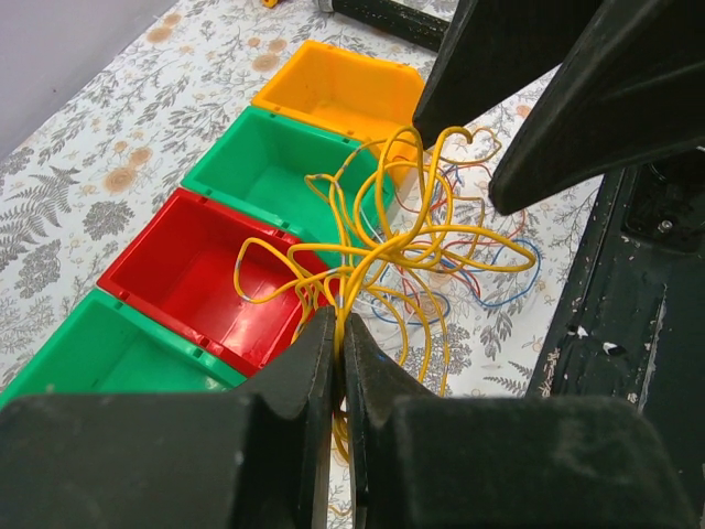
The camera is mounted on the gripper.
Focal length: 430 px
(1) Find the distance between the spot at pixel column 414, row 317 and the camera.
Solution: 41.9 centimetres.
(2) Find out if the red bin at column 210, row 281 is farther than 20 centimetres from the camera
Return a boolean. Don't guess: give "None" if it isn't shown.
Solution: True
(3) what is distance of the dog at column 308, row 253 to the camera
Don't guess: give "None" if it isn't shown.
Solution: None
